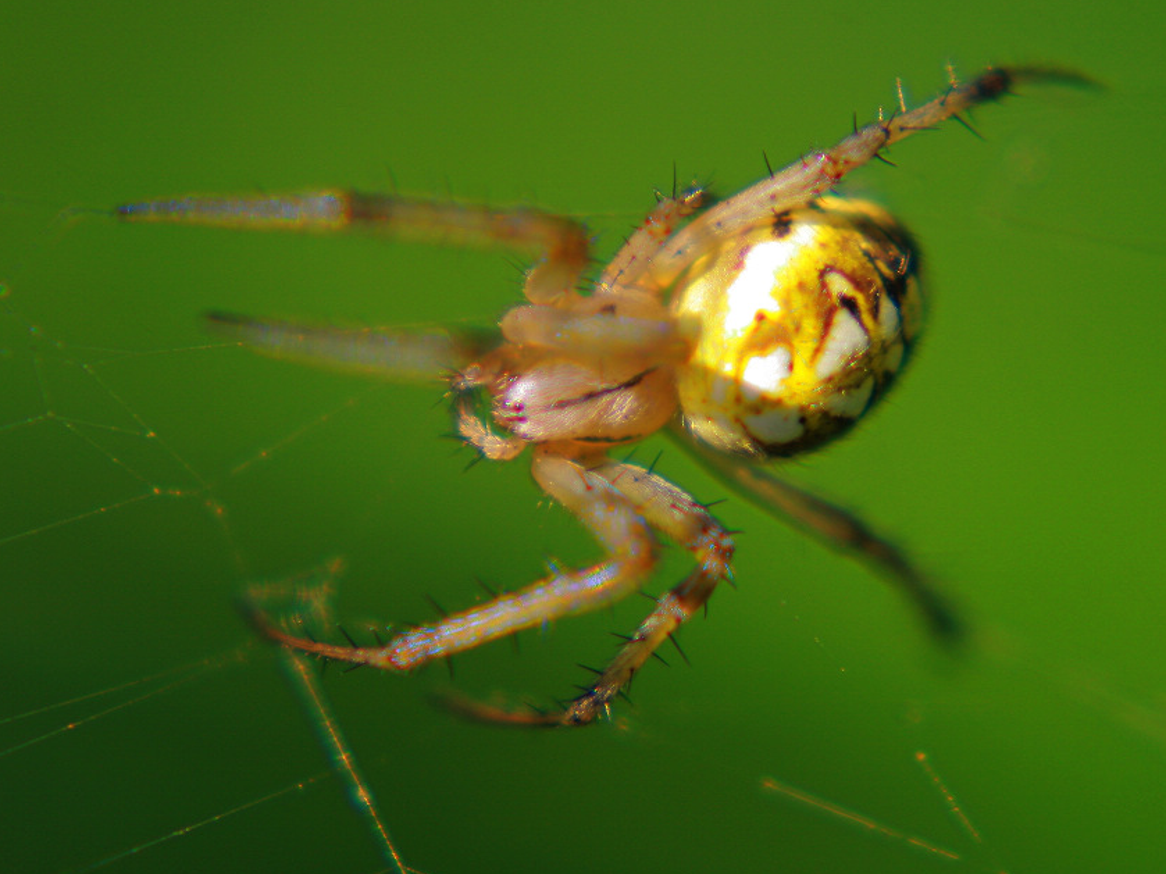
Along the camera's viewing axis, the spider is 2 cm out.
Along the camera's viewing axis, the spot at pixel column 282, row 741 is 2 cm out.
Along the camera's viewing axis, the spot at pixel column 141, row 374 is 2 cm out.
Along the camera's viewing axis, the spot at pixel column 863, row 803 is 2 cm out.
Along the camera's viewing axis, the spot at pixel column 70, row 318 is 2 cm out.
